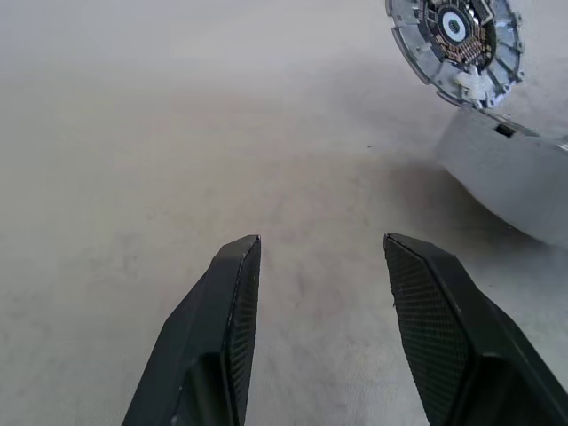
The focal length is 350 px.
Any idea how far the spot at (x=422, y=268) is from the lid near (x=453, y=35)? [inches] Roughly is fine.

6 in

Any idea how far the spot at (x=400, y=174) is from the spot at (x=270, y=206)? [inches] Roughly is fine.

3 in

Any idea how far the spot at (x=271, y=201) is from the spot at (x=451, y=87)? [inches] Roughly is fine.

4 in

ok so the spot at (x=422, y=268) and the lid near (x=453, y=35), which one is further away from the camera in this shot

the lid near (x=453, y=35)

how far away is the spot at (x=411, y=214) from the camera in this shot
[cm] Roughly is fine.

17 cm

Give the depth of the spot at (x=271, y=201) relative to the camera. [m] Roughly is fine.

0.17 m

